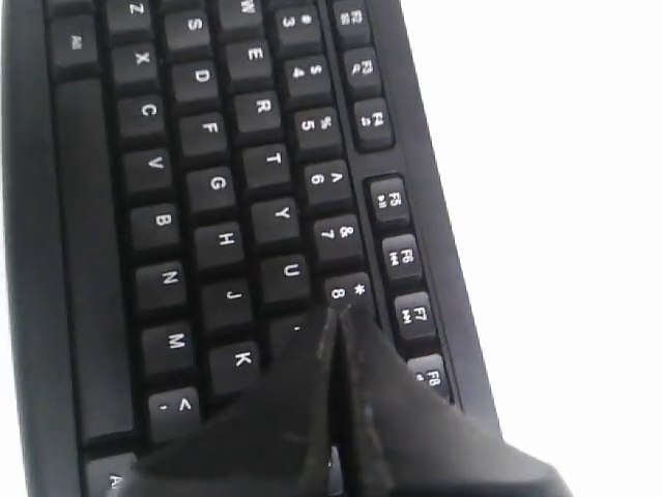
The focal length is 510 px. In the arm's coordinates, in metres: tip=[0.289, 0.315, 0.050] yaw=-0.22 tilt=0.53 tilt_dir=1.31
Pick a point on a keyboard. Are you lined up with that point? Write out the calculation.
Keyboard: pixel (207, 186)
Where the gripper would land: (330, 360)
Error right in the image ≈ -0.041 m
Error up in the image ≈ 0.053 m
Image right, in the arm's axes = (cos(yaw), sin(yaw)) = (cos(-0.22), sin(-0.22)) = (0.976, -0.218)
Image up, in the arm's axes = (-sin(yaw), cos(yaw)) = (0.218, 0.976)
Move = error right × image right + error up × image up = -0.041 × (0.976, -0.218) + 0.053 × (0.218, 0.976) = (-0.028, 0.061) m
Goal = tip + move = (0.289, 0.315) + (-0.028, 0.061) = (0.261, 0.376) m
Length of the move = √((-0.028)² + 0.061²) = 0.067 m
Lined up (within 0.02 m)? 0.067 ≥ 0.02, so no
